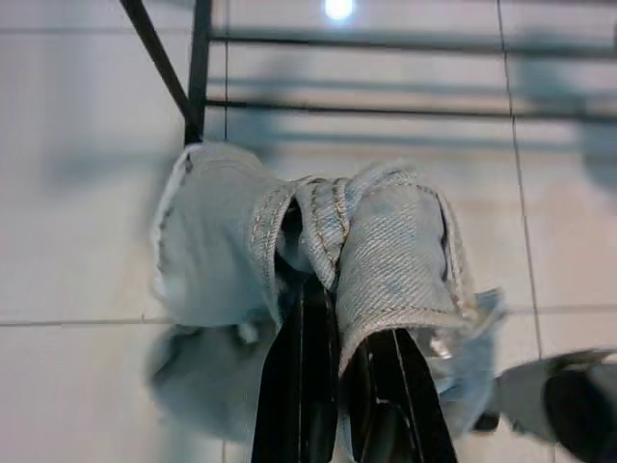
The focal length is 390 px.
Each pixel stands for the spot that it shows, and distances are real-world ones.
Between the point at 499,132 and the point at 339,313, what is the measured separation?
2.612ft

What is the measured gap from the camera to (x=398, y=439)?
0.213ft

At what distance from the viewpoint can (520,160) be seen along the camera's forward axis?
0.754 m

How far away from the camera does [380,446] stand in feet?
0.216

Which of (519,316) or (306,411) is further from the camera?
(519,316)

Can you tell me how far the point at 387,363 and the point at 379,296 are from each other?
0.041 feet

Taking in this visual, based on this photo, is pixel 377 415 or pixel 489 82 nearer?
pixel 377 415

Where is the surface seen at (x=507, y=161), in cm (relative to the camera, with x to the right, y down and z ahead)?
(37.2, -13.2, 75.2)

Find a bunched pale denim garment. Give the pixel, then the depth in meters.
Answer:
(385, 251), 0.087 meters

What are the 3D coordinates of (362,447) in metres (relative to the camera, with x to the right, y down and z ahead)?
(0.009, 0.039, 0.070)

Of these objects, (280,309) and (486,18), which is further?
(486,18)

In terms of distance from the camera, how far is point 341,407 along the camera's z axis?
0.242 feet

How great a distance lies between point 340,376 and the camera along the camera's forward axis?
7.3cm

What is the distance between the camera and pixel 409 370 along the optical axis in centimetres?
7.1

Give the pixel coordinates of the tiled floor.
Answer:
(87, 241)

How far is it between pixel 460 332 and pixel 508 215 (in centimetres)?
73.0

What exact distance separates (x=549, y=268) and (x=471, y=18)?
20.28 inches

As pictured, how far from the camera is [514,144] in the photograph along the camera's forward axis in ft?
2.490

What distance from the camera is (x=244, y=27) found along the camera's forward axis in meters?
0.746
